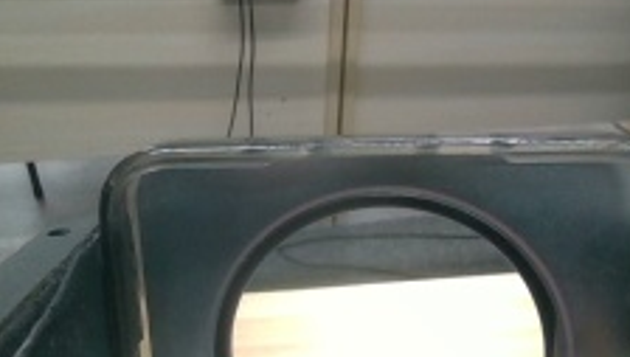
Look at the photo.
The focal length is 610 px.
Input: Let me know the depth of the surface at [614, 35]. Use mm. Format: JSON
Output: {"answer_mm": 1487}
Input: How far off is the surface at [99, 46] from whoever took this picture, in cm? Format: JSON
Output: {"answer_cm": 121.0}
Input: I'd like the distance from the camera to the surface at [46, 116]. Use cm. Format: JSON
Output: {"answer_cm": 125.2}
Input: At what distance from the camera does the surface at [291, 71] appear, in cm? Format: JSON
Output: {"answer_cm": 132.9}
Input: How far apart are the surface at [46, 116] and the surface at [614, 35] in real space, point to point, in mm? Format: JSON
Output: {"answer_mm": 1317}
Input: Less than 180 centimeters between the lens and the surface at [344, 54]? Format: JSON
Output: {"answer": true}
